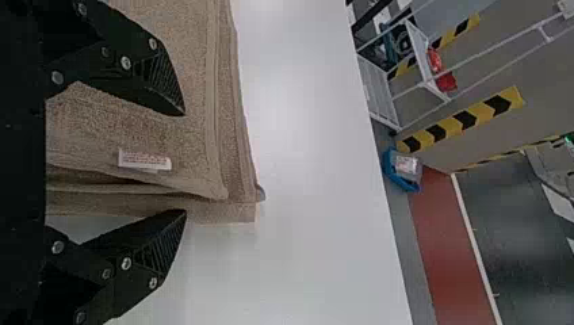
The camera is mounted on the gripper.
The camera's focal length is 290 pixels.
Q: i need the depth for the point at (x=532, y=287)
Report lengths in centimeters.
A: 293.9
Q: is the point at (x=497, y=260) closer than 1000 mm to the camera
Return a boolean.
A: False
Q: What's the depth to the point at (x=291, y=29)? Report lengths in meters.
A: 0.401
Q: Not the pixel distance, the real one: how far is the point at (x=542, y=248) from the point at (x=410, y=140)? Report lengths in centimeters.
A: 308.8
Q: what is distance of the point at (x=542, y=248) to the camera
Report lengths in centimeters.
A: 371.3
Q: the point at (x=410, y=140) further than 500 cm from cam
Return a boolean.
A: False
